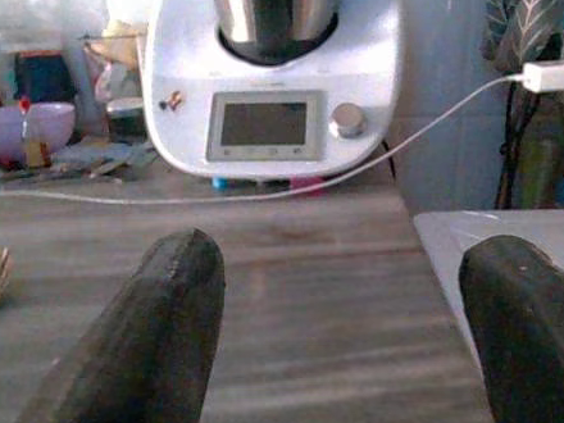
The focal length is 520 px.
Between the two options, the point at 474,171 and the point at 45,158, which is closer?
the point at 45,158

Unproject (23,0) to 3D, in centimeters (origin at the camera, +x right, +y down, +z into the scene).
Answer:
(-37.2, -30.4, 77.5)

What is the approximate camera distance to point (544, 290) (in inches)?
2.92

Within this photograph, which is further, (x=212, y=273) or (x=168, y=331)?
(x=212, y=273)

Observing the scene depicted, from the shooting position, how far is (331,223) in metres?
0.44

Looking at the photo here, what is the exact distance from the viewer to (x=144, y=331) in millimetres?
68

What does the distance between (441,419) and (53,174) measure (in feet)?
1.79

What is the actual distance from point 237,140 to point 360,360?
0.33 m

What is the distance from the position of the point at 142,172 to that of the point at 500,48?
45.4 centimetres

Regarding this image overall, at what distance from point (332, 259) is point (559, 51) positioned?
1.277 feet

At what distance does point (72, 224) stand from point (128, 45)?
14.39 inches

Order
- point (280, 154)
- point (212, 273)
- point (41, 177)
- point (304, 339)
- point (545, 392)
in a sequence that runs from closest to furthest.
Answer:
point (545, 392), point (212, 273), point (304, 339), point (280, 154), point (41, 177)

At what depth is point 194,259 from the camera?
89 millimetres

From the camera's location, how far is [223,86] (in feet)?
1.88

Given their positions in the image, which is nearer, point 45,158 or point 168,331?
point 168,331

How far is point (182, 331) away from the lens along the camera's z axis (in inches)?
2.95

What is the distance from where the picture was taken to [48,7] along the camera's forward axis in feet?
2.55

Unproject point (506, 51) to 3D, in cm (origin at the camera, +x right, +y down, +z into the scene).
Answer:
(26.4, -18.8, 60.2)

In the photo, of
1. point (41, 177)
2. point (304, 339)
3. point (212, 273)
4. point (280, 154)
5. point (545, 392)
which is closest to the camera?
point (545, 392)

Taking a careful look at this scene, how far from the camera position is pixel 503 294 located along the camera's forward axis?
0.08m

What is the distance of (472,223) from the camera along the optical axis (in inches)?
17.40

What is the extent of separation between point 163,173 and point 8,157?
0.21 m

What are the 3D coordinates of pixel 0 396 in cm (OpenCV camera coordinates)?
(-13.4, 8.8, 25.0)
